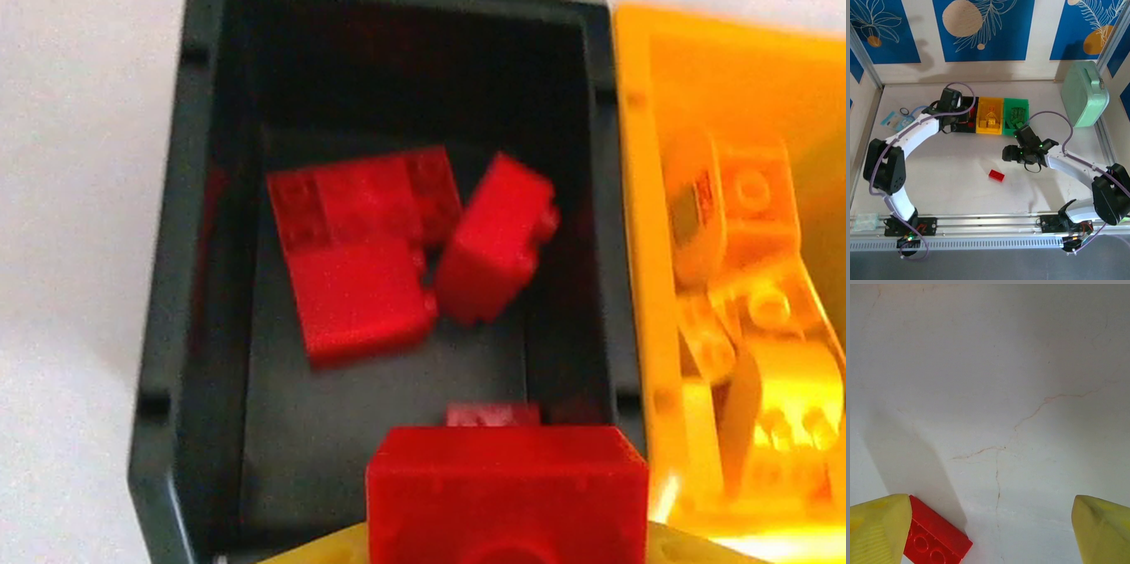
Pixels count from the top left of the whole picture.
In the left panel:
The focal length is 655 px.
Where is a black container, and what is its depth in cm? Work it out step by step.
Position in the image: (179, 284)
Edge pixels: (153, 270), (633, 329)
Apparent size = √((633 - 153)² + (329 - 270)²) = 484 px
True size ≈ 11.9 cm
Depth = focal length · true size / apparent size = 655 · 11.9 / 484 = 16.1 cm
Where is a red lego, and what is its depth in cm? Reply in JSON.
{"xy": [508, 558], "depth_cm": 6.9}
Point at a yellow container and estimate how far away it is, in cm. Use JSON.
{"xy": [637, 220], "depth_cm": 18.0}
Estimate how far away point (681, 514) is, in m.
0.204
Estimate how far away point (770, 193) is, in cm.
23.6
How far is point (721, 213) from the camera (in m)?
0.228
